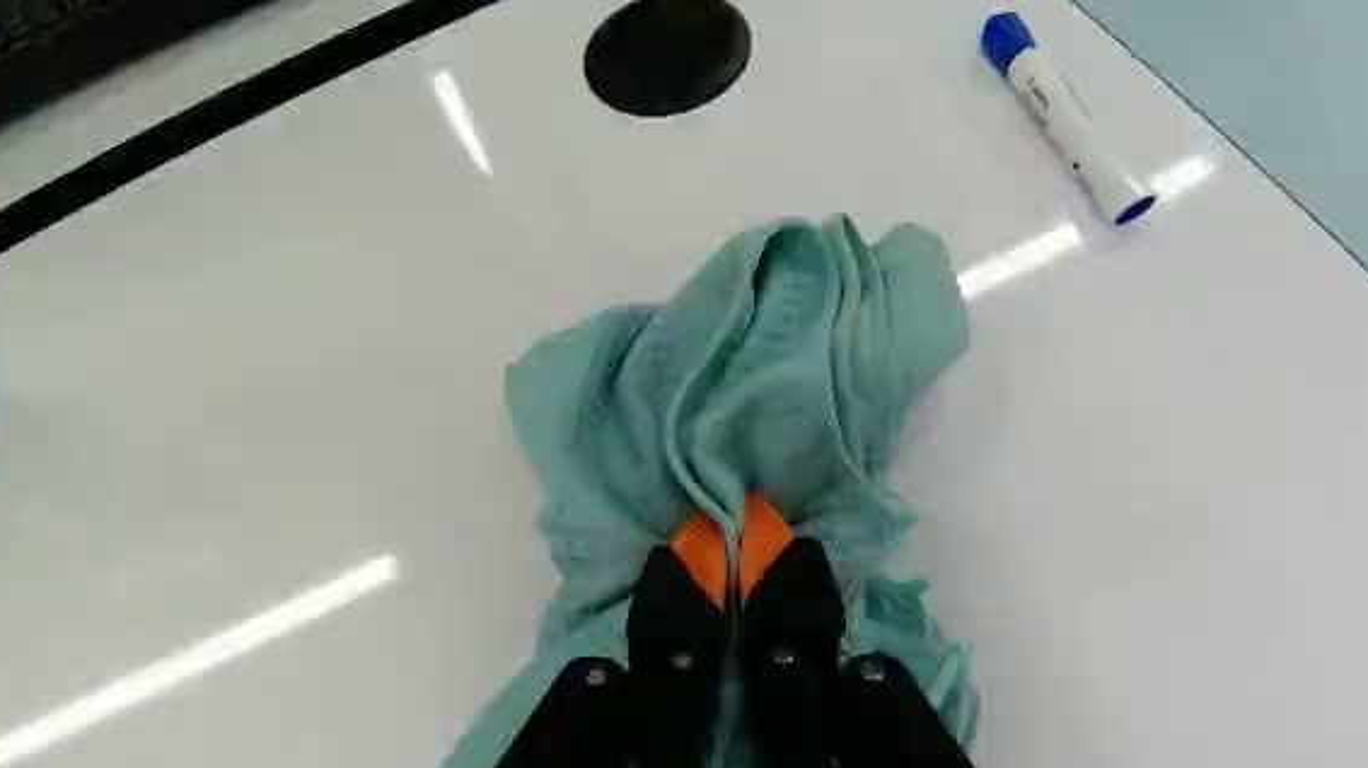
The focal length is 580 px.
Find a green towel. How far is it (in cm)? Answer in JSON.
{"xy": [772, 380], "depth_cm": 14.4}
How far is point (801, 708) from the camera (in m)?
0.11
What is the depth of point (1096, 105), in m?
0.27
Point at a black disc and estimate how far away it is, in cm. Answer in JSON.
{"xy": [670, 49], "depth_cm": 30.3}
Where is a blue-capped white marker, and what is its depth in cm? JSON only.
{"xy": [1122, 199], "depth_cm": 23.3}
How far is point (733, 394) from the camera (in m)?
0.14
